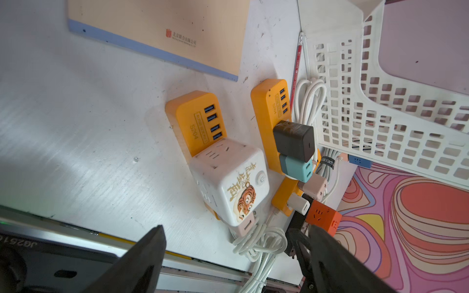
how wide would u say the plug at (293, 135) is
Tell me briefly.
It measures about 5.9 centimeters.
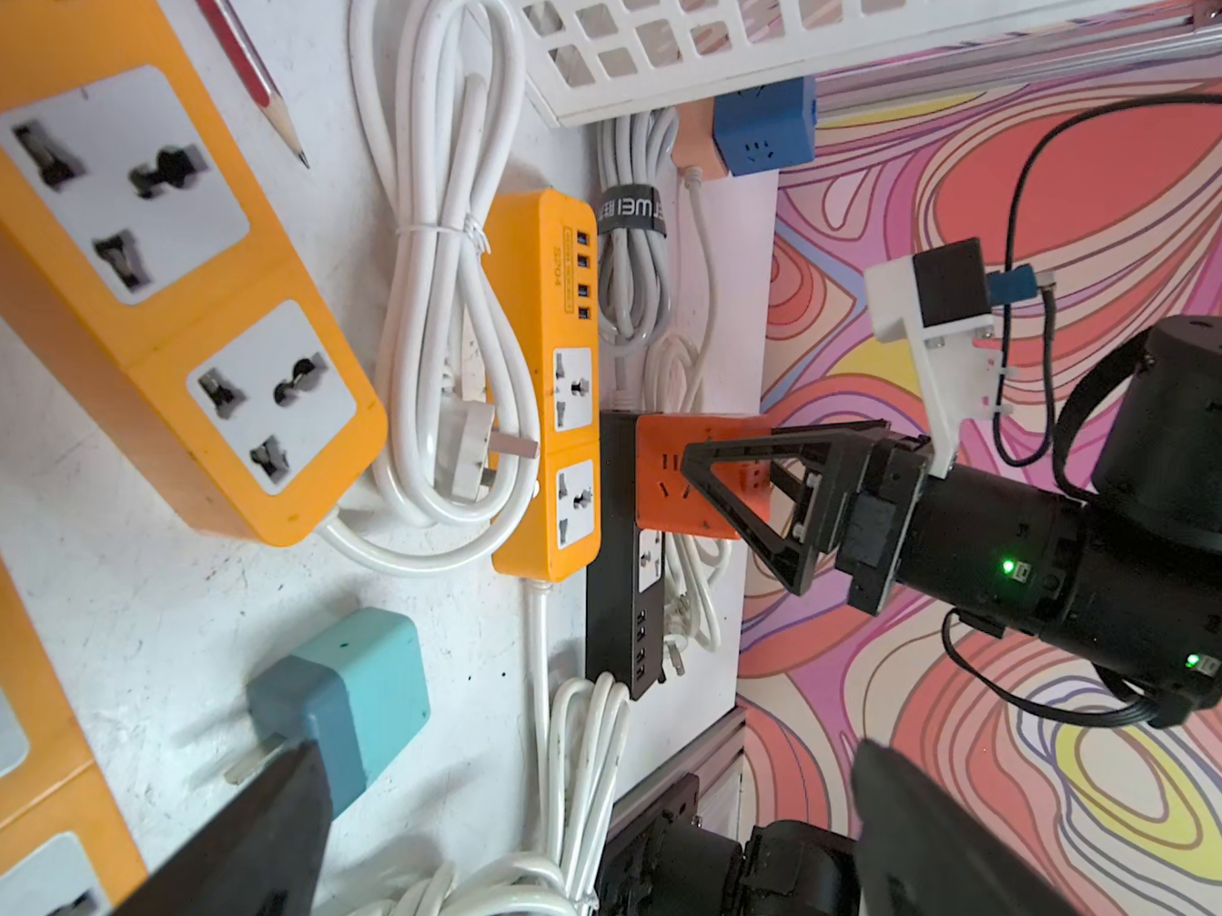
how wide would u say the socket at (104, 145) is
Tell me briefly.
It measures about 3.3 centimeters.
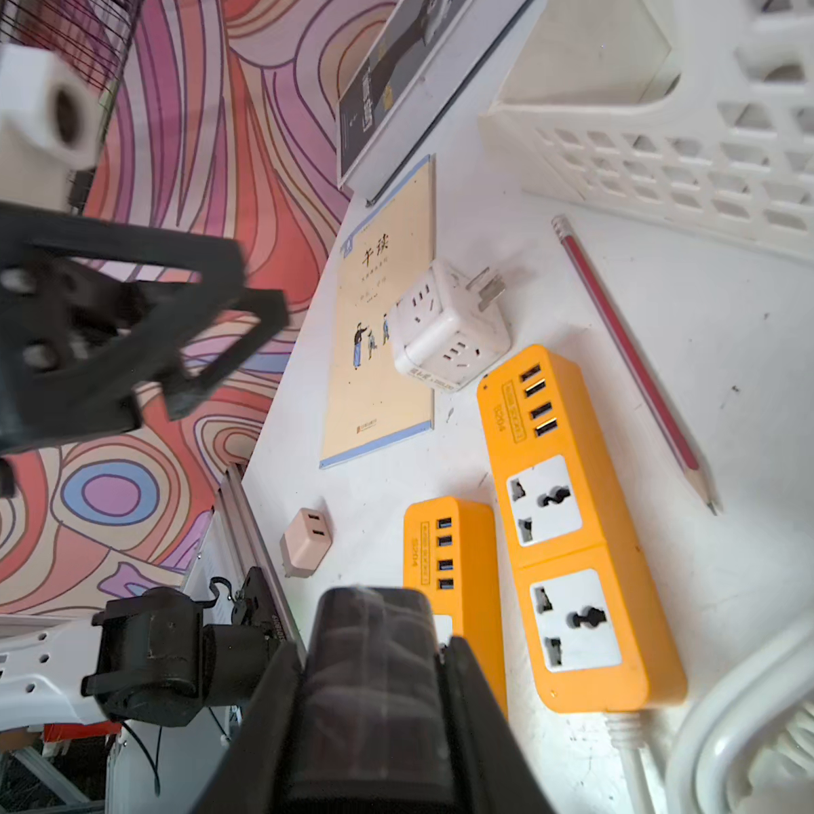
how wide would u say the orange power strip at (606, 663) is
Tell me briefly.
It measures about 5.7 centimeters.
